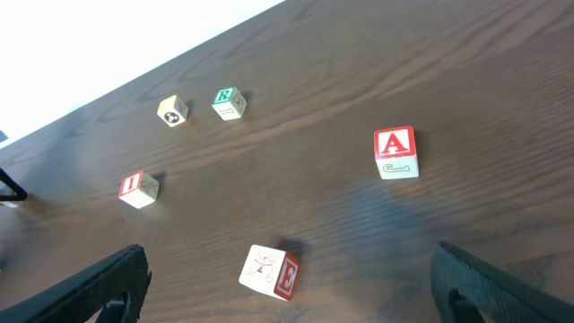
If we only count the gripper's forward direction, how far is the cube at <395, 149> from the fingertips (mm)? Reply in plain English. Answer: 134 mm more.
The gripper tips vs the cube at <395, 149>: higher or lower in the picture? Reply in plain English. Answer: In the picture, the gripper tips appear lower than the cube at <395, 149>.
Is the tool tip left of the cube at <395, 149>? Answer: Yes.
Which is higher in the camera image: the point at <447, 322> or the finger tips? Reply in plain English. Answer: The finger tips are higher in the camera image.
